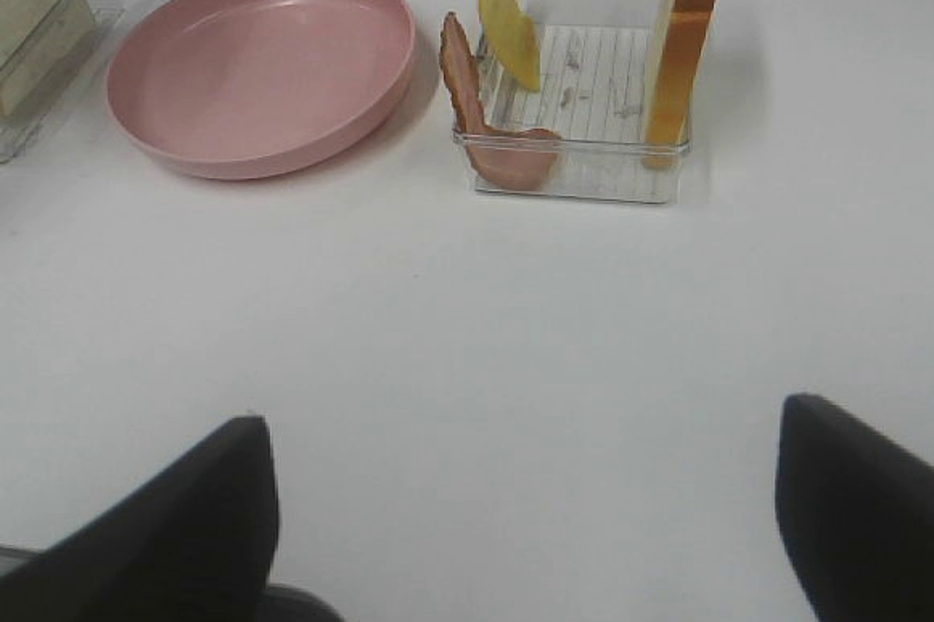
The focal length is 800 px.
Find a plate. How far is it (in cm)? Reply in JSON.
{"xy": [266, 65], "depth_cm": 56.8}
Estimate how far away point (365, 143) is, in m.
0.522
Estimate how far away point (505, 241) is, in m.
0.462
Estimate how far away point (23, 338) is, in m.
0.439
